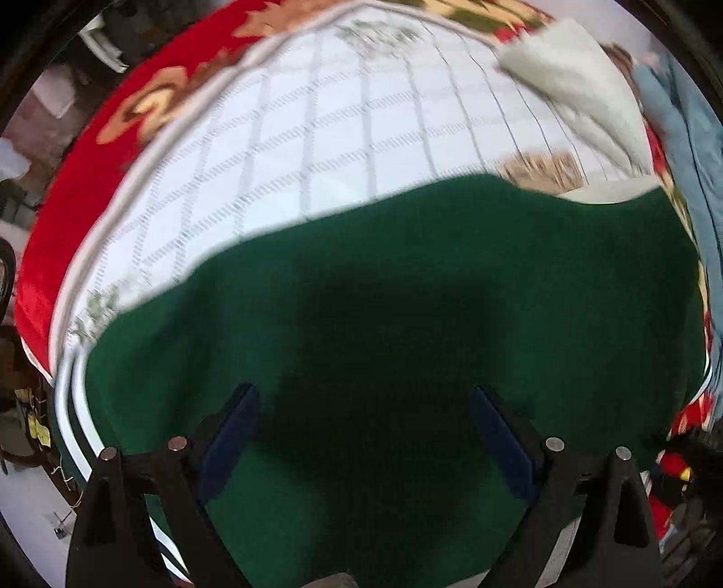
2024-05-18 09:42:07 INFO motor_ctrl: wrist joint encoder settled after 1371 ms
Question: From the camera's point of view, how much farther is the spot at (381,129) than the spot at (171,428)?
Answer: 86 millimetres more distance.

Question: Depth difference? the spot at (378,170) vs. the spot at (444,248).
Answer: That's about 57 millimetres.

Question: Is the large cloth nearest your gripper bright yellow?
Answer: No

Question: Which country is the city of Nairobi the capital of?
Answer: Kenya

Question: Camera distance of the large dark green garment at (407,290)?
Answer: 150 millimetres.

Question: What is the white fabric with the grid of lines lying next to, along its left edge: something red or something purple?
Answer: Something red

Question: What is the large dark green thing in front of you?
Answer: A piece of clothing

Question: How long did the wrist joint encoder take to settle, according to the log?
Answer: The wrist joint encoder settled after 1371 ms.

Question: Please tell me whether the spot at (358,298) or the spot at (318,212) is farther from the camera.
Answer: Farther: the spot at (318,212)

